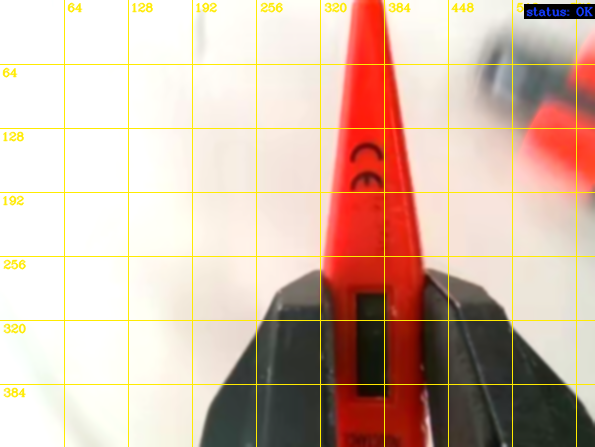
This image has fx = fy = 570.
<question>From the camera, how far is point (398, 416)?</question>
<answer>Roughly 87 millimetres</answer>
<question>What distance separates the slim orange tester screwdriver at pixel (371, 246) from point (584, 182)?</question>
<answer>Roughly 59 millimetres</answer>
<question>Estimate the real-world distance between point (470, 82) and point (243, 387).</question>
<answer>Roughly 93 millimetres</answer>
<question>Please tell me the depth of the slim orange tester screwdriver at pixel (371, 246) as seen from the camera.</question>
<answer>Roughly 91 millimetres</answer>
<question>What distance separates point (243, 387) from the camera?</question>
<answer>Roughly 70 millimetres</answer>
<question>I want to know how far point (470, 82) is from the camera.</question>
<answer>Roughly 130 millimetres</answer>
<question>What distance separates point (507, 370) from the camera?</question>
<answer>Roughly 67 millimetres</answer>
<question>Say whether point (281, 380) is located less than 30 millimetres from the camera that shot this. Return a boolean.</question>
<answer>False</answer>
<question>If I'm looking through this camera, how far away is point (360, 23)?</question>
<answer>Roughly 98 millimetres</answer>
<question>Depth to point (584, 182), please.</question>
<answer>Roughly 119 millimetres</answer>
